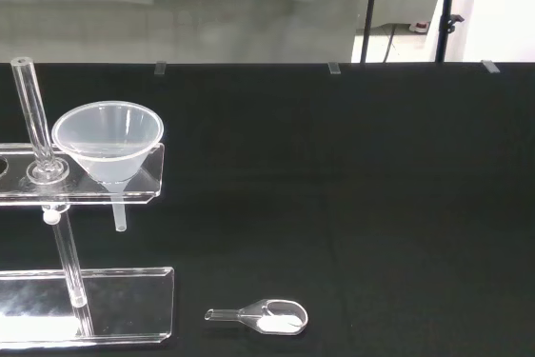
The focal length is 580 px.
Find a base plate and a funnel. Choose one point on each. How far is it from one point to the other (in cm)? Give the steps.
Base plate: pixel (9, 309), depth ≈ 62.1 cm
Funnel: pixel (108, 136), depth ≈ 51.5 cm
Gap across the image ≈ 21.5 cm
Depth gap = 62.1 − 51.5 = 10.6 cm
Distance = √(gap across the image² + depth gap²) = √(21.5² + 10.6²) = 24.0 cm
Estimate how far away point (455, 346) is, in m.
0.60
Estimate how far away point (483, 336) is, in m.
0.61
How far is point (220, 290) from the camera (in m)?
0.65
